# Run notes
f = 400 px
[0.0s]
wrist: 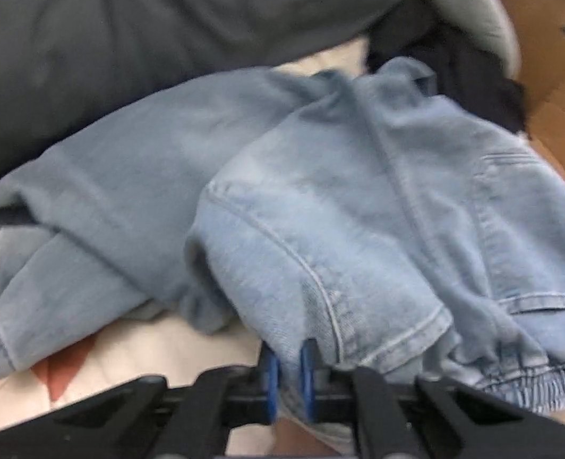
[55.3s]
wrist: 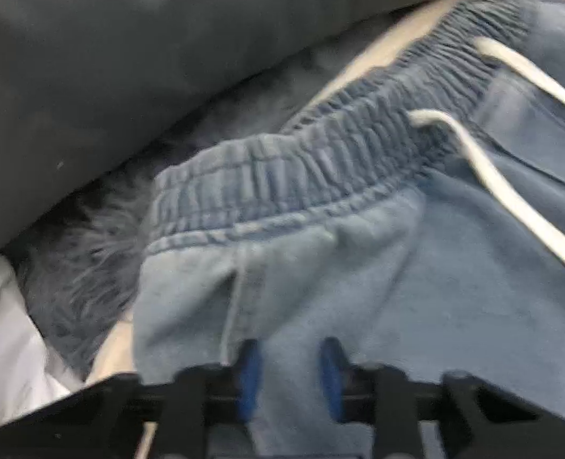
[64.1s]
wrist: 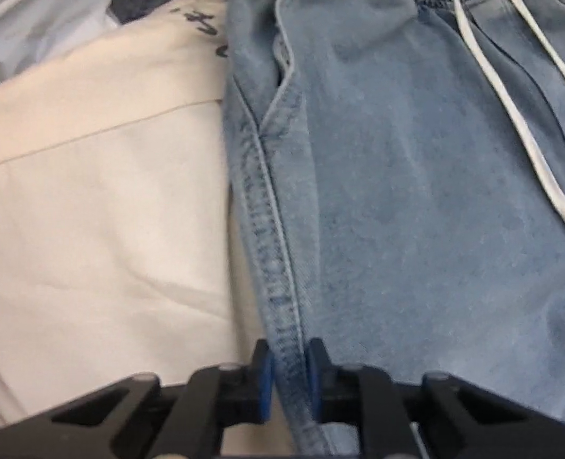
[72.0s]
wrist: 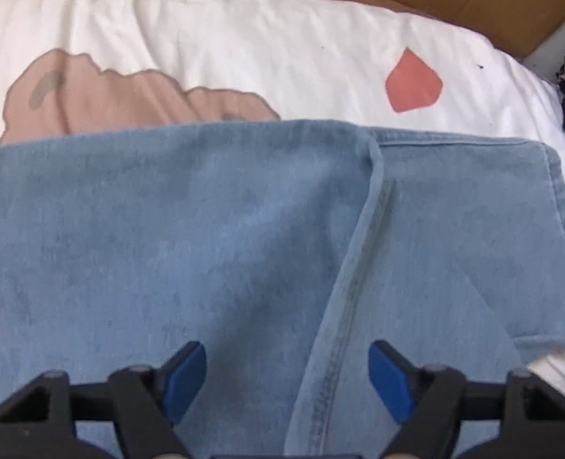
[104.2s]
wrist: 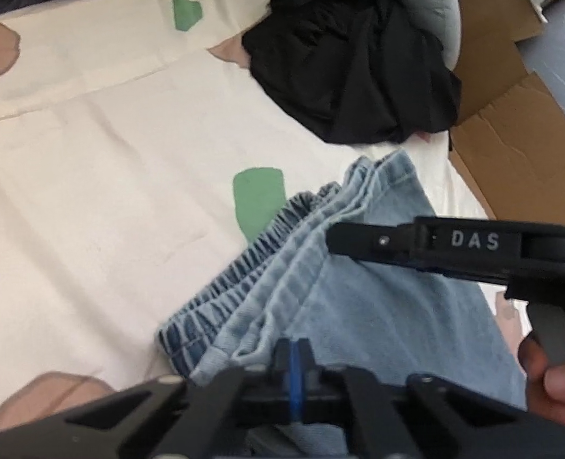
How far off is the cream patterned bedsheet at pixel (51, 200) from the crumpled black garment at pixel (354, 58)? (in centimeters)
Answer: approx. 30.7 centimeters
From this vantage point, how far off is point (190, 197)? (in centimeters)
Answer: approx. 23.9 centimeters
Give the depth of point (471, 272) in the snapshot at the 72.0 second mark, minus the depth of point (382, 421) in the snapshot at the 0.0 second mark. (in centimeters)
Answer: 18.2 centimeters
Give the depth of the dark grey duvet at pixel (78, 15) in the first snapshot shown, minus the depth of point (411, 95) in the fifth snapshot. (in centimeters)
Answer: -15.1 centimeters
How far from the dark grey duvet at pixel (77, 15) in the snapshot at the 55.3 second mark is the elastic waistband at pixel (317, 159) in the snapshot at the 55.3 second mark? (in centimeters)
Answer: approx. 11.4 centimeters
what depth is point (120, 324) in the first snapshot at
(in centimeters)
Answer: approx. 24.5 centimeters
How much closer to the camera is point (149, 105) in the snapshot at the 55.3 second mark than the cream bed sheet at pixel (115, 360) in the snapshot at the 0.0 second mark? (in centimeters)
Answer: 5.3 centimeters
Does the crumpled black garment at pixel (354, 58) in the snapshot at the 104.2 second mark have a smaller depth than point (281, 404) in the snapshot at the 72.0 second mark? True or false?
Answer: false
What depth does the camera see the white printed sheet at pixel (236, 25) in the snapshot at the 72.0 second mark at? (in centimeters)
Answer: approx. 28.3 centimeters
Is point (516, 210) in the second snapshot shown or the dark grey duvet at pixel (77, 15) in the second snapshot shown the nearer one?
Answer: the dark grey duvet at pixel (77, 15) in the second snapshot shown
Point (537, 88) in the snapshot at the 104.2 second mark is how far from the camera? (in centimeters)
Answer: approx. 54.6 centimeters
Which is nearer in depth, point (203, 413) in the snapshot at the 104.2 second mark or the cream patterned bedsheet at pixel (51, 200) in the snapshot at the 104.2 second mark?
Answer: point (203, 413) in the snapshot at the 104.2 second mark
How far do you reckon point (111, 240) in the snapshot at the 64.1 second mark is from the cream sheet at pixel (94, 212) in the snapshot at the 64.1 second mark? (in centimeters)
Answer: approx. 1.5 centimeters
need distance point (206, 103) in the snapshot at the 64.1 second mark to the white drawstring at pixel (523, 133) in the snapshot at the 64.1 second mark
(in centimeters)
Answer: approx. 20.1 centimeters
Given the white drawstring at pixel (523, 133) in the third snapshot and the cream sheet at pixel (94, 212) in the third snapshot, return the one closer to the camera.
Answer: the cream sheet
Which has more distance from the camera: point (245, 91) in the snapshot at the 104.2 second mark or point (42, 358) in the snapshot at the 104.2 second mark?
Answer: point (245, 91) in the snapshot at the 104.2 second mark
